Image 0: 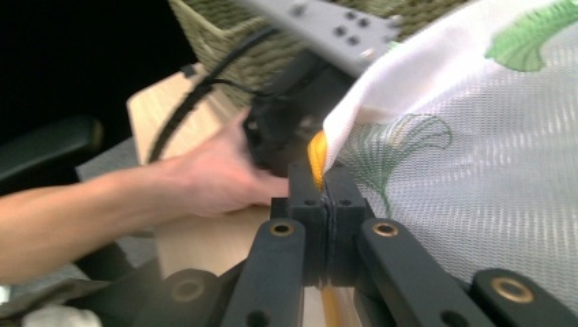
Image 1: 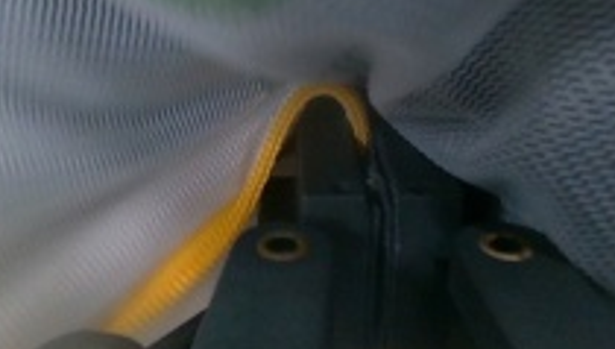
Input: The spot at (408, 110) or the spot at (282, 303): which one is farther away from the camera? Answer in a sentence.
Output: I'd go with the spot at (408, 110).
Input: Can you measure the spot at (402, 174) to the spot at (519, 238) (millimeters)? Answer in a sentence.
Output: I get 17 millimetres.
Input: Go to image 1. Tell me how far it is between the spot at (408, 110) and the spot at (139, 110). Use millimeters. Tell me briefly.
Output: ~40 millimetres
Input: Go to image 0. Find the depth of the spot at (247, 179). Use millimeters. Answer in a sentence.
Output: I'd estimate 185 millimetres.
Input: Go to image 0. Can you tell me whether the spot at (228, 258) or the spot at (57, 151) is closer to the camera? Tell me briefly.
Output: Looks like the spot at (228, 258).
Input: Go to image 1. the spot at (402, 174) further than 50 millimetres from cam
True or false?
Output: true
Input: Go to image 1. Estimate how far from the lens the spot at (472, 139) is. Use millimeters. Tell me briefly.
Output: 84 millimetres from the camera.
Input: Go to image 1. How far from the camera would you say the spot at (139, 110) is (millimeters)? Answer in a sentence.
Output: The depth is 92 millimetres.
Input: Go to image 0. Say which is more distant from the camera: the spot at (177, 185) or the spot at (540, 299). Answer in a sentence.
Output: My answer is the spot at (177, 185).
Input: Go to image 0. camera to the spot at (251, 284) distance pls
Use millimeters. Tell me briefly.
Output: 54 millimetres or so.
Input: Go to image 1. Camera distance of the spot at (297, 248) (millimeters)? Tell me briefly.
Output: 71 millimetres, roughly.
